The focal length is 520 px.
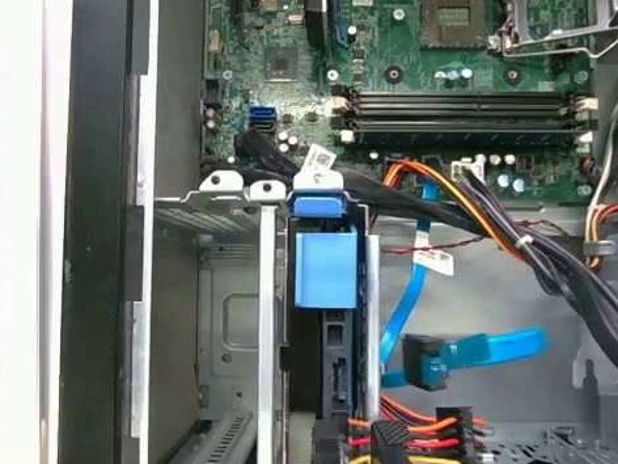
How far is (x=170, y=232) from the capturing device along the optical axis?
274mm

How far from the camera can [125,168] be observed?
17.2 centimetres

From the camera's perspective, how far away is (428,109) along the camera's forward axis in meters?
0.32

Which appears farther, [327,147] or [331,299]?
[327,147]

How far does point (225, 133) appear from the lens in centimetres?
33.0

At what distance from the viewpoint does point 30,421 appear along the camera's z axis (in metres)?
0.34

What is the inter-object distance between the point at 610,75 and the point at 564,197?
3.51 inches

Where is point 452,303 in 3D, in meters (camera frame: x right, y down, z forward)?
(0.093, 0.046, 0.334)

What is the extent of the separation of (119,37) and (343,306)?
11.7 centimetres

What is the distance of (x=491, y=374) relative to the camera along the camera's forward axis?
32.8 cm

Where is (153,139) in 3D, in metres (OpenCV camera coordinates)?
(-0.052, -0.031, 0.176)

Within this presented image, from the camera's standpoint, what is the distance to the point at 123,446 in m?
0.17

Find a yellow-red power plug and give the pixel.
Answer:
(418, 427)

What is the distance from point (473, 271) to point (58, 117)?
0.30 m

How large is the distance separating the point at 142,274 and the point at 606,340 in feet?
0.62

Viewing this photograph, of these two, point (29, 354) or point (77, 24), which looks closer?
point (77, 24)

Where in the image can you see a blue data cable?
(470,349)

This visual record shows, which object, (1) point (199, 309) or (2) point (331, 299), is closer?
(2) point (331, 299)

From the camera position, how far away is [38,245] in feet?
1.15
